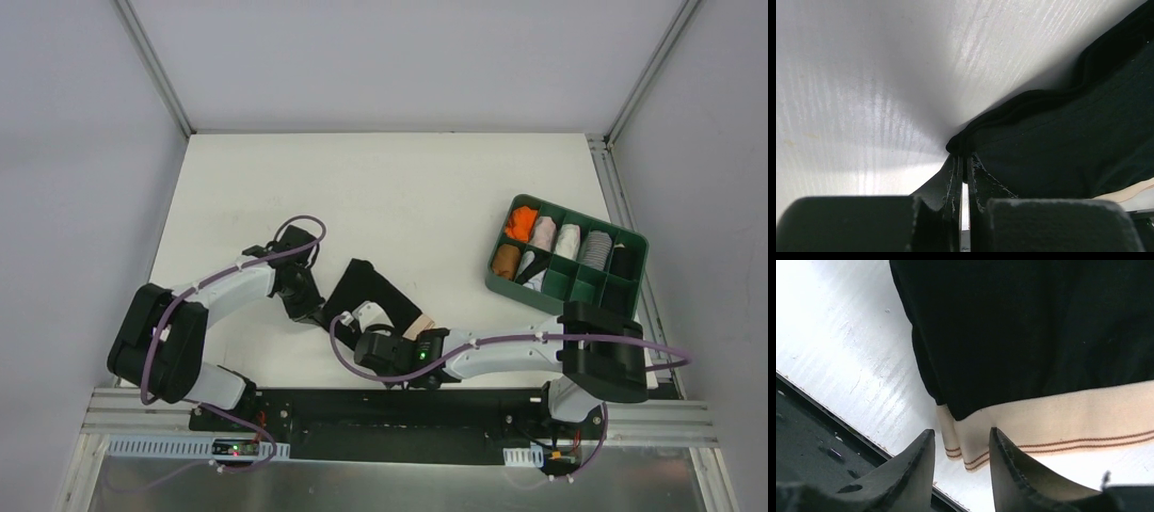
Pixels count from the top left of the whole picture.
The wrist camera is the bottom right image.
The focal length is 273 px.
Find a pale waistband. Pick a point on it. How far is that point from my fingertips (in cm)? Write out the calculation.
Where the fingertips would meet: at (957, 429), depth ≈ 14.9 cm
Pale waistband: at (1089, 414), depth ≈ 14.6 cm
Forward = object depth − fingertip depth = 14.6 − 14.9 = -0.3 cm
Right of the fingertips ≈ 7.1 cm
Down from the fingertips ≈ -0.8 cm
Distance = √(forward² + right² + down²) = √((-0.3)² + 7.1² + (-0.8)²) = 7.2 cm
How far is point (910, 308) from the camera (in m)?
0.136
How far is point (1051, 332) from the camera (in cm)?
13.7
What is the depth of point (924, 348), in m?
0.142
